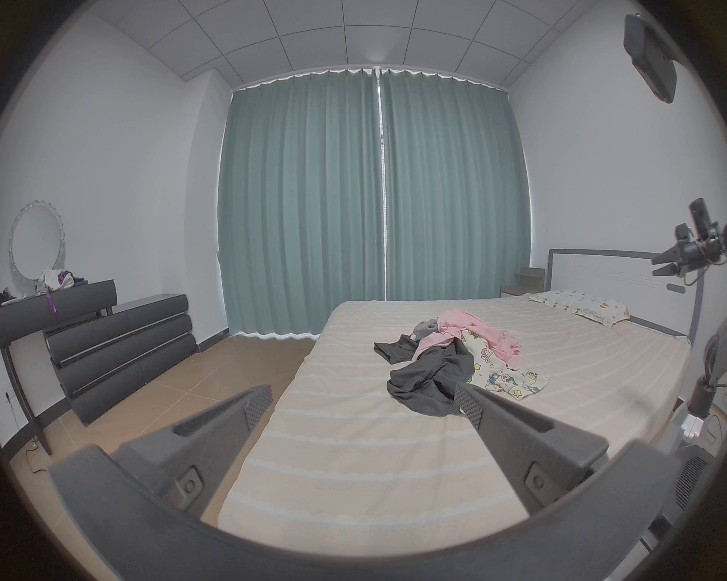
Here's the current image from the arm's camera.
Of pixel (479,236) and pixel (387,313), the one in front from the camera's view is pixel (387,313).
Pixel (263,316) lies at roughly 1.9 meters from the camera.
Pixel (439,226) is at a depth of 1.7 meters.
